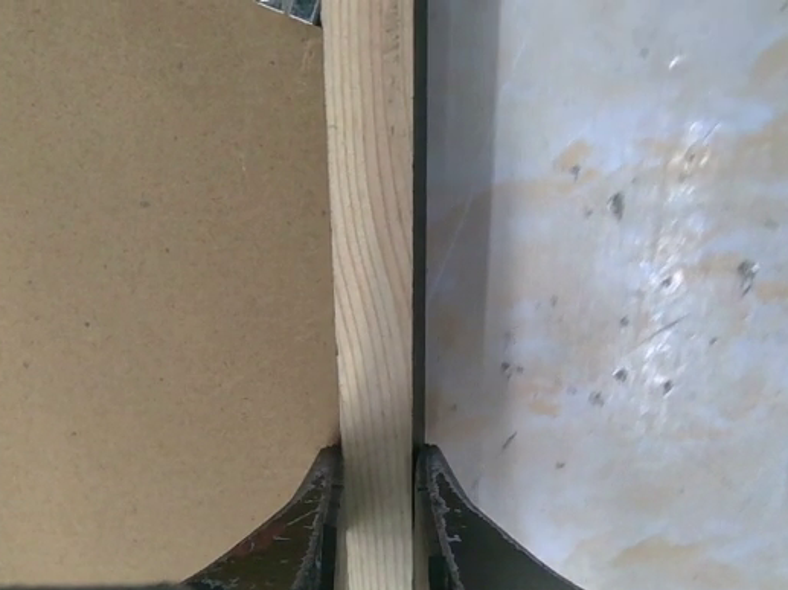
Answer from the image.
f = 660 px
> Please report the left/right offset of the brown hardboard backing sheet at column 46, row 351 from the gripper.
7.9 centimeters to the left, approximately.
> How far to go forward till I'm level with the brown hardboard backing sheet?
The brown hardboard backing sheet: 2.1 centimeters.
